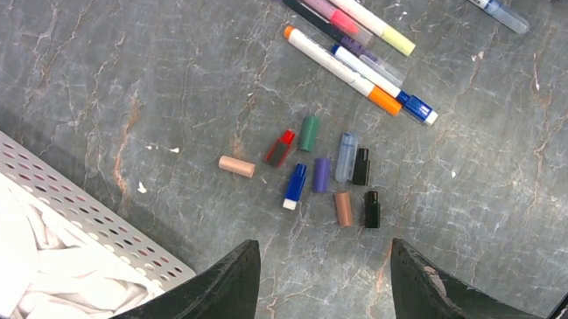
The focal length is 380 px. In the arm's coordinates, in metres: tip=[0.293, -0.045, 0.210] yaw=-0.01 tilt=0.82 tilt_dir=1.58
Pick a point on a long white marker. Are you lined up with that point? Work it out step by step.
Long white marker: pixel (360, 12)
Where the gripper would land if lowered straight down: (331, 208)
Gap right in the picture ≈ 0.027 m
Gap up in the picture ≈ 0.172 m
Picture right, in the arm's axes = (cos(yaw), sin(yaw)) = (cos(-0.01), sin(-0.01)) = (1.000, -0.010)
Picture up, in the arm's axes = (-sin(yaw), cos(yaw)) = (0.010, 1.000)
Move = gap right × picture right + gap up × picture up = 0.027 × (1.000, -0.010) + 0.172 × (0.010, 1.000) = (0.029, 0.172) m
Target = tip + move = (0.293, -0.045) + (0.029, 0.172) = (0.322, 0.127) m
Length of the move = √(0.029² + 0.172²) = 0.174 m
Lined up (within 0.02 m)? 0.174 ≥ 0.02, so no
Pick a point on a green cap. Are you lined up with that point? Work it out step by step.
Green cap: pixel (311, 123)
Where the gripper would land if lowered straight down: (331, 208)
Gap right in the picture ≈ -0.017 m
Gap up in the picture ≈ 0.076 m
Picture right, in the arm's axes = (cos(yaw), sin(yaw)) = (cos(-0.01), sin(-0.01)) = (1.000, -0.010)
Picture up, in the arm's axes = (-sin(yaw), cos(yaw)) = (0.010, 1.000)
Move = gap right × picture right + gap up × picture up = -0.017 × (1.000, -0.010) + 0.076 × (0.010, 1.000) = (-0.016, 0.076) m
Target = tip + move = (0.293, -0.045) + (-0.016, 0.076) = (0.277, 0.031) m
Length of the move = √((-0.016)² + 0.076²) = 0.078 m
Lined up (within 0.02 m)? 0.078 ≥ 0.02, so no
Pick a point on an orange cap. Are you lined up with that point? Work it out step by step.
Orange cap: pixel (378, 97)
Where the gripper would land if lowered straight down: (331, 208)
Gap right in the picture ≈ 0.043 m
Gap up in the picture ≈ 0.099 m
Picture right, in the arm's axes = (cos(yaw), sin(yaw)) = (cos(-0.01), sin(-0.01)) = (1.000, -0.010)
Picture up, in the arm's axes = (-sin(yaw), cos(yaw)) = (0.010, 1.000)
Move = gap right × picture right + gap up × picture up = 0.043 × (1.000, -0.010) + 0.099 × (0.010, 1.000) = (0.044, 0.099) m
Target = tip + move = (0.293, -0.045) + (0.044, 0.099) = (0.337, 0.054) m
Length of the move = √(0.044² + 0.099²) = 0.108 m
Lined up (within 0.02 m)? 0.108 ≥ 0.02, so no
